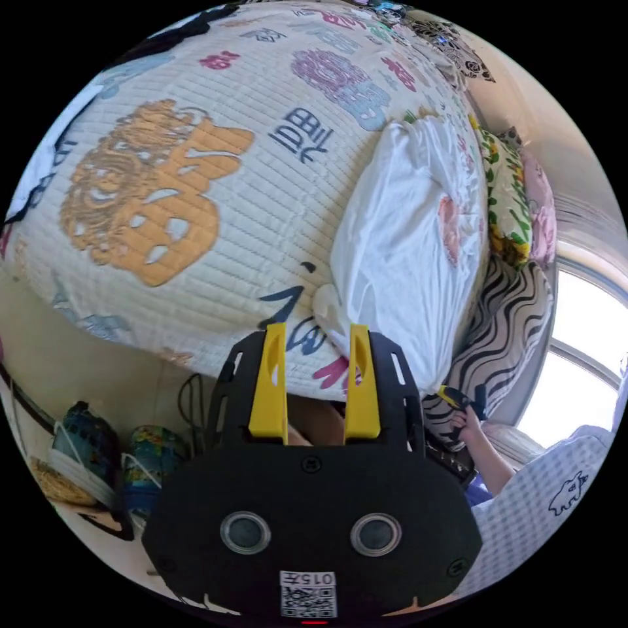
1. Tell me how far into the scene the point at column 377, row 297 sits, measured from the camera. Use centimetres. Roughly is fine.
It's about 28 cm away.
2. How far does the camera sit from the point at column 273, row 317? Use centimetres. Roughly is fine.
Around 20 cm.
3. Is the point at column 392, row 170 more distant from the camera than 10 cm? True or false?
True.
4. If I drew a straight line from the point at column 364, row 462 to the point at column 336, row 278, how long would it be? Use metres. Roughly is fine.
~0.21 m
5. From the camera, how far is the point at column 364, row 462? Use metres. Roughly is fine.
The point at column 364, row 462 sits about 0.05 m away.
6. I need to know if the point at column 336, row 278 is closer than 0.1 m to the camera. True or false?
False.
